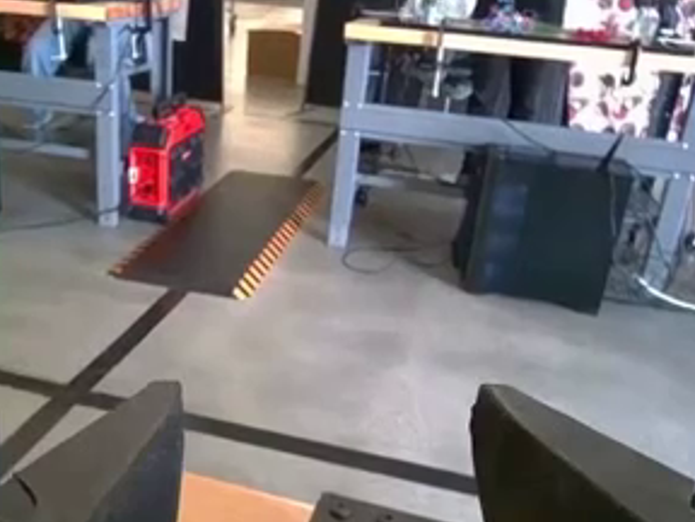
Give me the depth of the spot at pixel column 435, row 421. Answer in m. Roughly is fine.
2.00 m
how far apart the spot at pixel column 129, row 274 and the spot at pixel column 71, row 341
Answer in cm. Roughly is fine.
50 cm
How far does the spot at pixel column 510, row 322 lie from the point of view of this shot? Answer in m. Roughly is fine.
2.61 m
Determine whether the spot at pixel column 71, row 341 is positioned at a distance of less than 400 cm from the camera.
Yes
